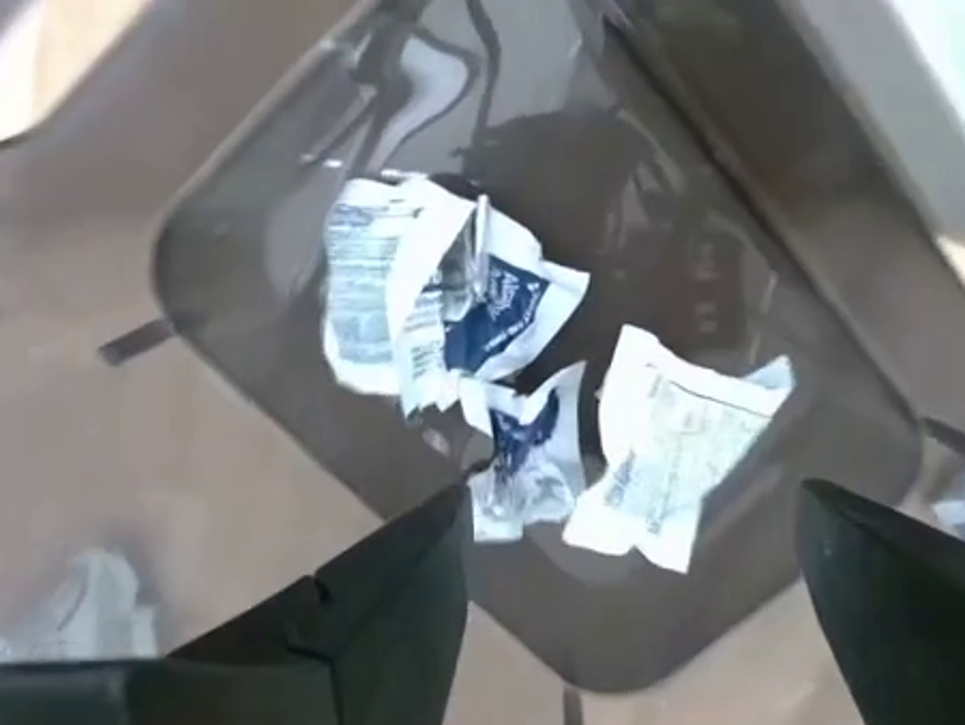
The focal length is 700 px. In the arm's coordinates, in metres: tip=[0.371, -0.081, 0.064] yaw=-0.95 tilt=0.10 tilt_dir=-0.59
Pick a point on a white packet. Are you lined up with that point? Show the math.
White packet: at (685, 417)
Where the gripper would land: (596, 413)
Gap right in the image ≈ 0.018 m
Gap up in the image ≈ 0.001 m
Image right, in the arm's axes = (cos(yaw), sin(yaw)) = (cos(-0.95), sin(-0.95)) = (0.582, -0.813)
Image up, in the arm's axes = (-sin(yaw), cos(yaw)) = (0.813, 0.582)
Move = gap right · image right + gap up · image up = 0.018 · (0.582, -0.813) + 0.001 · (0.813, 0.582) = (0.011, -0.014) m
New position = tip + move = (0.371, -0.081) + (0.011, -0.014) = (0.382, -0.095) m
Length of the move = √(0.011² + (-0.014)²) = 0.018 m
Lined up (within 0.02 m)? 0.018 < 0.02, so yes
